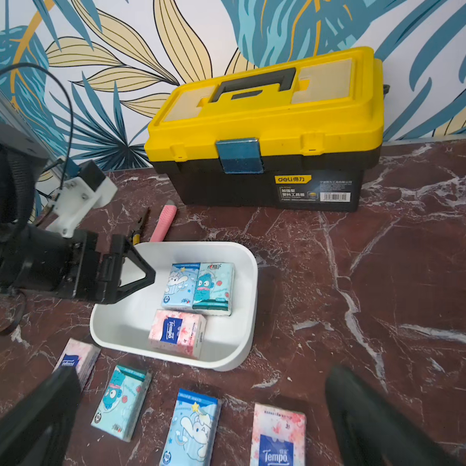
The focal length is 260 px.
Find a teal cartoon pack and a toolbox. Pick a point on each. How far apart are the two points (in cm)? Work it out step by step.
Teal cartoon pack: at (117, 413), depth ≈ 33.7 cm
Toolbox: at (273, 134), depth ≈ 35.8 cm
Gap in the image plane ≈ 39.9 cm
Depth gap = 35.8 - 33.7 = 2.1 cm
Total distance = √(gap in the image plane² + depth gap²) = √(39.9² + 2.1²) = 40.0 cm
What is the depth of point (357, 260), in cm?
37.8
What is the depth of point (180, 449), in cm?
28.9
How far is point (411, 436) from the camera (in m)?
0.062
